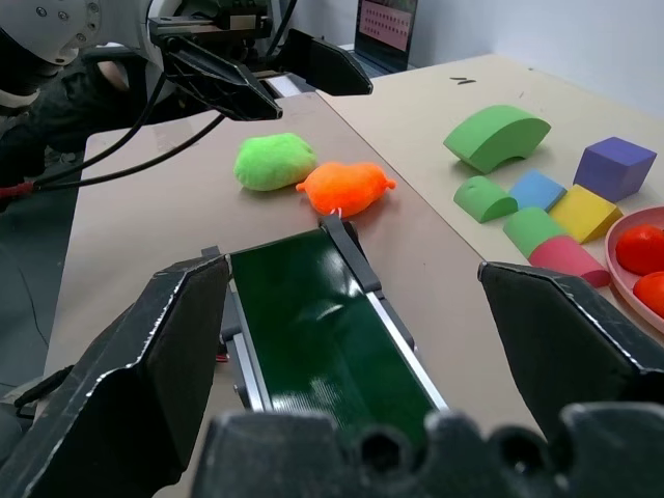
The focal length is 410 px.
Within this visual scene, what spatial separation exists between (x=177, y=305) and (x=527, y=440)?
2.18 inches

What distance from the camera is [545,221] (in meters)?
0.38

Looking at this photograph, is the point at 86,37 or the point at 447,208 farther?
the point at 447,208

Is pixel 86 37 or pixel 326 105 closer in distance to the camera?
pixel 86 37

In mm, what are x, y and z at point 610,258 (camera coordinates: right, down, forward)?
(240, 11, 347)

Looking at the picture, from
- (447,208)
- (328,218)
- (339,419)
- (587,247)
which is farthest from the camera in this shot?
(447,208)

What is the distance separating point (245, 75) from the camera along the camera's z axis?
0.638ft

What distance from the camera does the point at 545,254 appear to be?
0.36m

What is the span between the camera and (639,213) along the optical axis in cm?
38.3

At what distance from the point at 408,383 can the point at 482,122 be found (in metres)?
0.37

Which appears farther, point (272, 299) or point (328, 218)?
point (328, 218)

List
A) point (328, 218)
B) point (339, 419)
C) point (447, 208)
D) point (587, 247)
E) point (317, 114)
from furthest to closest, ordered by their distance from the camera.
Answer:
point (317, 114) > point (447, 208) > point (587, 247) > point (328, 218) > point (339, 419)

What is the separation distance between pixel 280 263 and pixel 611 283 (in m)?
0.28

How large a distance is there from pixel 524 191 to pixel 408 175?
133 millimetres

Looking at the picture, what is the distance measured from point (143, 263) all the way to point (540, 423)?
15.69 inches

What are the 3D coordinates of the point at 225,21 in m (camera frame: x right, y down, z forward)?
(-0.056, -0.125, 0.228)

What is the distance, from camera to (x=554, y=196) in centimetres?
41.7

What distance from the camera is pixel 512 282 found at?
0.09 meters

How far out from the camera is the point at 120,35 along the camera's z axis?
26.2 cm

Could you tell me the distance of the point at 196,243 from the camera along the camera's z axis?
16.87 inches

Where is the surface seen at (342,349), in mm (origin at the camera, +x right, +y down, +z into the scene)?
(9, 60, 239)

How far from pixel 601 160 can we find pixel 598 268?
160 millimetres

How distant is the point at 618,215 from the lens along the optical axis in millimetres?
388
